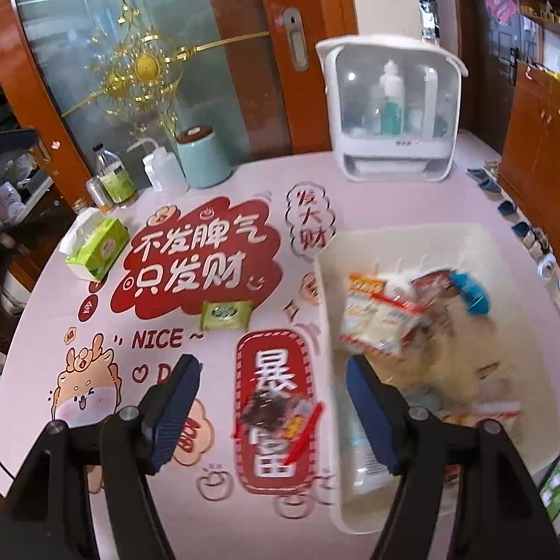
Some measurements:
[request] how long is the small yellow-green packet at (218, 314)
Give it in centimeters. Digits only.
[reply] 7.1
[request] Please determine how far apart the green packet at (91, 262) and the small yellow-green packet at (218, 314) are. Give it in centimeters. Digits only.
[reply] 31.1
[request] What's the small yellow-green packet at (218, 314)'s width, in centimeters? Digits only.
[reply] 3.9
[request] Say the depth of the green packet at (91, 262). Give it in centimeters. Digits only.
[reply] 45.8
